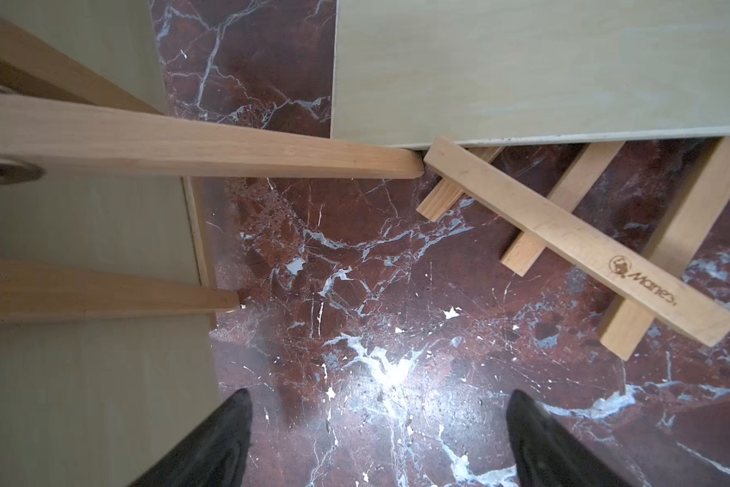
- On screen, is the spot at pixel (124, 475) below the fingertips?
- yes
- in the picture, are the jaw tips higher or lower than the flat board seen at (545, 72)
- lower
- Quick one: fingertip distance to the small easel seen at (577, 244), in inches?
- about 6.0 in
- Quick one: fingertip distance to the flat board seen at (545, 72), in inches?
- about 8.6 in
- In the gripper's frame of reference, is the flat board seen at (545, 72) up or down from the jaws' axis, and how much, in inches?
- 4.1 in up
